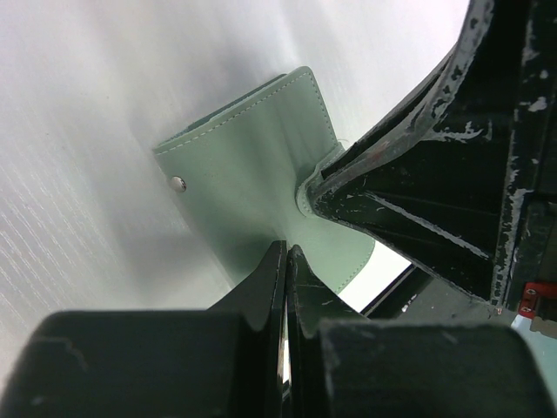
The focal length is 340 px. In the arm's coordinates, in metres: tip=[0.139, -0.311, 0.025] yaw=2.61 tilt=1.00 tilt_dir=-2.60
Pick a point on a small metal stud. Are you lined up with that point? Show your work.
Small metal stud: at (177, 182)
Spot straight below the gripper: (265, 249)
Offset right in the image ≈ -0.044 m
Offset up in the image ≈ 0.031 m
Image right, in the arm's axes = (cos(yaw), sin(yaw)) = (cos(2.61), sin(2.61)) = (-0.862, 0.507)
Image up, in the arm's axes = (-sin(yaw), cos(yaw)) = (-0.507, -0.862)
Move = offset right × image right + offset up × image up = -0.044 × (-0.862, 0.507) + 0.031 × (-0.507, -0.862) = (0.022, -0.049) m
New position = tip + move = (0.139, -0.311) + (0.022, -0.049) = (0.161, -0.360) m
Length of the move = √(0.022² + (-0.049)²) = 0.054 m
Lined up (within 0.02 m)? 0.054 ≥ 0.02, so no
